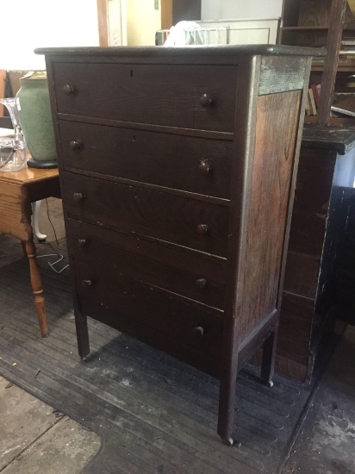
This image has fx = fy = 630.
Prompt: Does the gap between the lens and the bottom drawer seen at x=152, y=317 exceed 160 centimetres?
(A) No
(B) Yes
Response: (B)

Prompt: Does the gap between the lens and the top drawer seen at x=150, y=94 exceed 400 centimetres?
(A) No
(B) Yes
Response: (A)

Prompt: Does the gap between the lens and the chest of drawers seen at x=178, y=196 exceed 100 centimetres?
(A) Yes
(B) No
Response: (A)

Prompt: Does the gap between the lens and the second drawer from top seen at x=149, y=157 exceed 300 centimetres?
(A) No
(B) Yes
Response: (A)

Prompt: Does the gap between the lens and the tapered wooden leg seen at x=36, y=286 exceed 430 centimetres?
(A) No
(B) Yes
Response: (A)

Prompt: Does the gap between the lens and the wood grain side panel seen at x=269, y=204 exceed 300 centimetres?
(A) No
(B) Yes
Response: (A)

